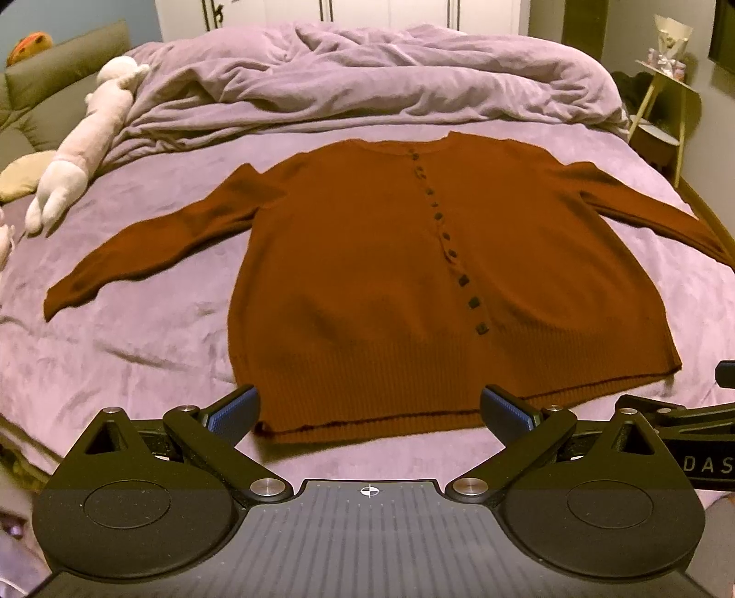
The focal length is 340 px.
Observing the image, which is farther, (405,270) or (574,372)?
(405,270)

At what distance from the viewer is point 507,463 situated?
68 millimetres

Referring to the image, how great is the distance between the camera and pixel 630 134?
1.503 meters

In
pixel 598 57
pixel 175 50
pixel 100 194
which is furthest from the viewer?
pixel 598 57

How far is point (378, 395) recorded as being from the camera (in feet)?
0.889

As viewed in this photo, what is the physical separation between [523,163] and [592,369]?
38.3cm

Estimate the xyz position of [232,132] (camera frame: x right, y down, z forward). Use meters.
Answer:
(-0.314, -0.393, 0.675)

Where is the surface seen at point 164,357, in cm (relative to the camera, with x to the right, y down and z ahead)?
(-21.4, 5.5, 31.3)

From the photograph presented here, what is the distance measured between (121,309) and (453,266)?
39.4cm

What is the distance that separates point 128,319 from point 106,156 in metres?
0.691

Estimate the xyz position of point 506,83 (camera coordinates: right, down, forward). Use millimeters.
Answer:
(324, -521, 642)

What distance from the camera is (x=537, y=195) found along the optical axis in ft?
1.448

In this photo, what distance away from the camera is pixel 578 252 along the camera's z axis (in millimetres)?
359

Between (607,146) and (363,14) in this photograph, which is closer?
(607,146)

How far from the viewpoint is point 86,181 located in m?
0.617

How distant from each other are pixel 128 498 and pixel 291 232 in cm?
38.6

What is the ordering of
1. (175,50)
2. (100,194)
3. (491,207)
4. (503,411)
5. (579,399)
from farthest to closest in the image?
1. (175,50)
2. (100,194)
3. (491,207)
4. (579,399)
5. (503,411)

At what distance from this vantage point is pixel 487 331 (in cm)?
29.5

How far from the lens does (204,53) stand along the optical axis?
72.4 cm

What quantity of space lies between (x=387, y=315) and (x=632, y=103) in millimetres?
2561

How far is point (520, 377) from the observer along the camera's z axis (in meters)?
0.272

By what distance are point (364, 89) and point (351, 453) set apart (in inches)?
27.28

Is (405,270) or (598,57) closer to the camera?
(405,270)
